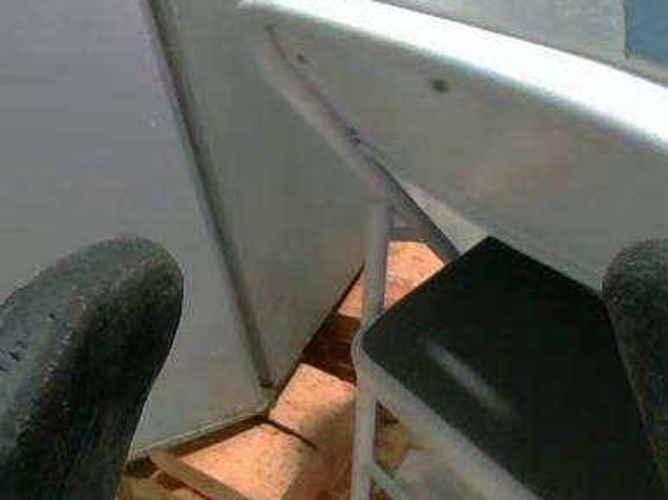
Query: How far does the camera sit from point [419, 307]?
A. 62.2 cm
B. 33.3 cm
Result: A
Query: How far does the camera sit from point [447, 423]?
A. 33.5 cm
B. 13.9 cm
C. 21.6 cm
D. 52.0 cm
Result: D
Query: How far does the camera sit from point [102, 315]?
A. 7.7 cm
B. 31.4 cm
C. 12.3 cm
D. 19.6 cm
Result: A
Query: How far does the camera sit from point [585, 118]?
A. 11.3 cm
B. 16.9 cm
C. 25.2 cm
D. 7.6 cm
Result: C
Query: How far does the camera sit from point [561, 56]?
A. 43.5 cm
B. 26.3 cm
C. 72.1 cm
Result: B
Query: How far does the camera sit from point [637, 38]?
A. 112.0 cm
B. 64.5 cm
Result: B
